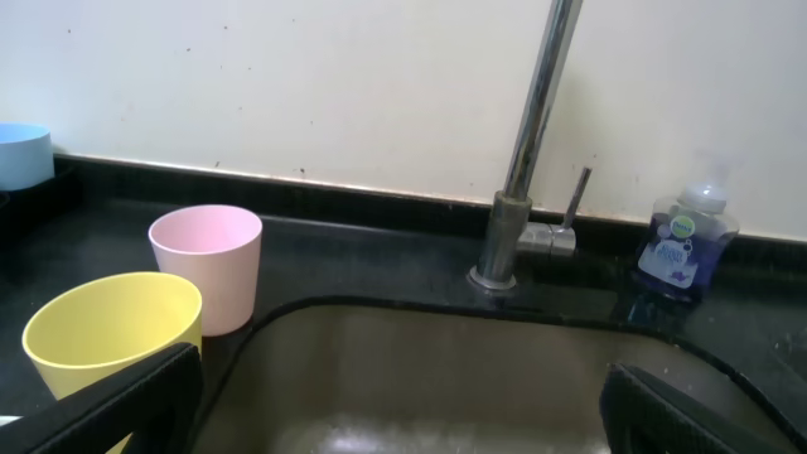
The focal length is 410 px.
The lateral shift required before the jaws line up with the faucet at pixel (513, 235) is 93 mm to the right.
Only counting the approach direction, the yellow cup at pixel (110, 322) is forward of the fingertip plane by 97 mm.
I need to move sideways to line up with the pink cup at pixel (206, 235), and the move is 174 mm to the left.
